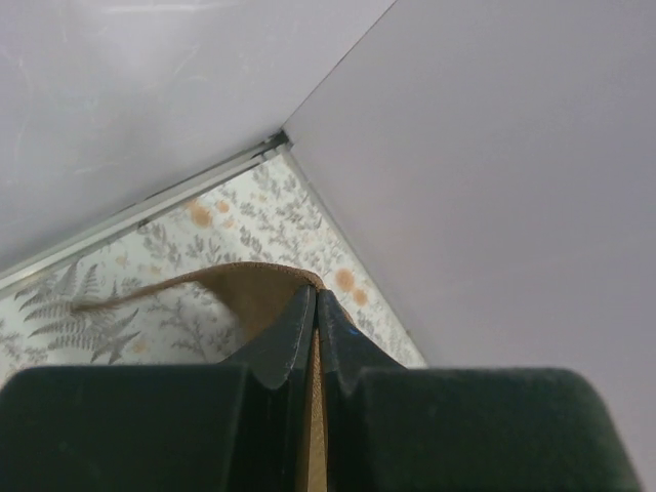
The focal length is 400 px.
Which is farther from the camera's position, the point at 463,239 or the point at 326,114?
the point at 326,114

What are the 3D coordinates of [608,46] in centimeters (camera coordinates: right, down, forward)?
(27.6, -19.4, 38.0)

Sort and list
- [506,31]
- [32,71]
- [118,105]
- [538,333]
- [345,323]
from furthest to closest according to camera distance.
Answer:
[538,333], [506,31], [118,105], [32,71], [345,323]

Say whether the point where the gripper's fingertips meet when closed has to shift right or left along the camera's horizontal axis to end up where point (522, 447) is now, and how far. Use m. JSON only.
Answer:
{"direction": "right", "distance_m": 0.016}

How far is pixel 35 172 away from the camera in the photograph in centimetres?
32.3

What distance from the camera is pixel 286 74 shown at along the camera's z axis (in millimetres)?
481

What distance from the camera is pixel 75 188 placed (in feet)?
1.28

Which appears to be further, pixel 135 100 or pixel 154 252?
pixel 154 252

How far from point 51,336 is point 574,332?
649 mm

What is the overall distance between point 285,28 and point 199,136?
0.565 ft

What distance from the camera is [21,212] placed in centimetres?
36.4

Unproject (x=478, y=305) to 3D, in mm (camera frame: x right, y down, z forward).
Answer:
(246, 87, 622)

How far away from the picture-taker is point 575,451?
1.15 inches

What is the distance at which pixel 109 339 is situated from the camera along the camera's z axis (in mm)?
463

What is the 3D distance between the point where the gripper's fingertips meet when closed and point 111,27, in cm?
21.4

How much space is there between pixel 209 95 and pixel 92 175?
14.0 cm

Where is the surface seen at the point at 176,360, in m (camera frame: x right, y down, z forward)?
(-0.178, 0.137, 0.498)

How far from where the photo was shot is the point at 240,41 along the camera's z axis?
0.34 metres

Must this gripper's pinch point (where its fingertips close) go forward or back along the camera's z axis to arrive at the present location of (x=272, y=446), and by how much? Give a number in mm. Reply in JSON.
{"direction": "back", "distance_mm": 96}

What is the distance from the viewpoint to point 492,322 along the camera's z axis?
62.0 centimetres

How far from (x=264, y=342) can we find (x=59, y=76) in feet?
0.82

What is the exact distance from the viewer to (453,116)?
50.5 centimetres

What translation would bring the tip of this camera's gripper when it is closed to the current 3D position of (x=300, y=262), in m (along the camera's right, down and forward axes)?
(-0.029, 0.003, 0.494)

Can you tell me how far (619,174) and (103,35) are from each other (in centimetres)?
48.9

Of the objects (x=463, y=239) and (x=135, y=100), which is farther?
(x=463, y=239)

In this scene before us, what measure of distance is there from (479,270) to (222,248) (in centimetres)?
37.4

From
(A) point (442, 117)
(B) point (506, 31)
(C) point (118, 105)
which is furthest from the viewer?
(A) point (442, 117)
